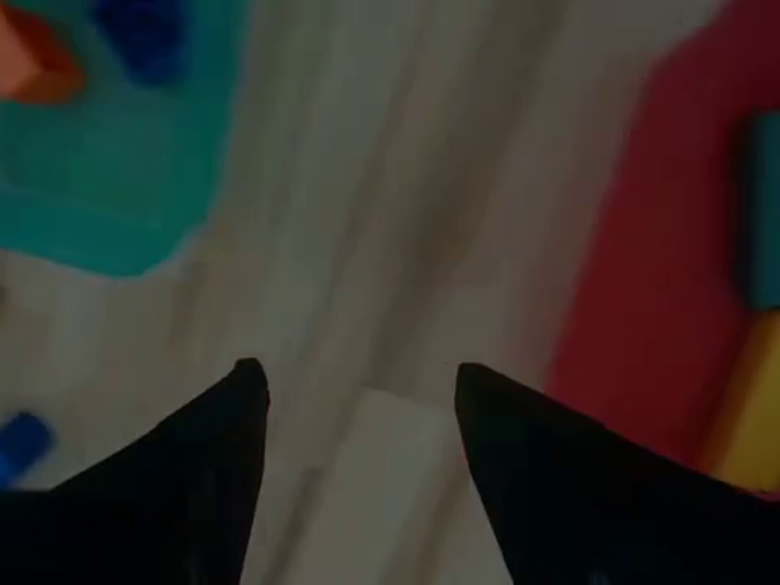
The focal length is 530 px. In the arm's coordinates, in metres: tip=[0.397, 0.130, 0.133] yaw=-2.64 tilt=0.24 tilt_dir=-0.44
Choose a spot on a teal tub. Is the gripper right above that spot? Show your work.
Teal tub: at (28, 163)
Where the gripper would land: (387, 296)
Gap right in the image ≈ -0.165 m
Gap up in the image ≈ 0.060 m
Image right, in the arm's axes = (cos(yaw), sin(yaw)) = (cos(-2.64), sin(-2.64)) = (-0.877, -0.481)
Image up, in the arm's axes = (-sin(yaw), cos(yaw)) = (0.481, -0.877)
Move = gap right * image right + gap up * image up = -0.165 * (-0.877, -0.481) + 0.060 * (0.481, -0.877) = (0.174, 0.027) m
Goal = tip + move = (0.397, 0.130) + (0.174, 0.027) = (0.571, 0.157) m
Length of the move = sqrt(0.174^2 + 0.027^2) = 0.176 m
Lined up (within 0.02 m)? 0.176 >= 0.02, so no
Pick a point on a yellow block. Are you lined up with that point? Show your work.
Yellow block: at (774, 398)
Where the gripper would land: (387, 296)
Gap right in the image ≈ 0.152 m
Gap up in the image ≈ -0.035 m
Image right, in the arm's axes = (cos(yaw), sin(yaw)) = (cos(-2.64), sin(-2.64)) = (-0.877, -0.481)
Image up, in the arm's axes = (-sin(yaw), cos(yaw)) = (0.481, -0.877)
Move = gap right * image right + gap up * image up = 0.152 * (-0.877, -0.481) + (-0.035) * (0.481, -0.877) = (-0.150, -0.042) m
Goal = tip + move = (0.397, 0.130) + (-0.150, -0.042) = (0.247, 0.088) m
Length of the move = sqrt((-0.150)^2 + (-0.042)^2) = 0.156 m
Lined up (within 0.02 m)? 0.156 >= 0.02, so no
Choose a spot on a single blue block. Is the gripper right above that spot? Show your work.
Single blue block: at (2, 452)
Where the gripper would land: (387, 296)
Gap right in the image ≈ -0.180 m
Gap up in the image ≈ -0.075 m
Image right, in the arm's axes = (cos(yaw), sin(yaw)) = (cos(-2.64), sin(-2.64)) = (-0.877, -0.481)
Image up, in the arm's axes = (-sin(yaw), cos(yaw)) = (0.481, -0.877)
Move = gap right * image right + gap up * image up = -0.180 * (-0.877, -0.481) + (-0.075) * (0.481, -0.877) = (0.122, 0.152) m
Goal = tip + move = (0.397, 0.130) + (0.122, 0.152) = (0.519, 0.282) m
Length of the move = sqrt(0.122^2 + 0.152^2) = 0.195 m
Lined up (within 0.02 m)? 0.195 >= 0.02, so no
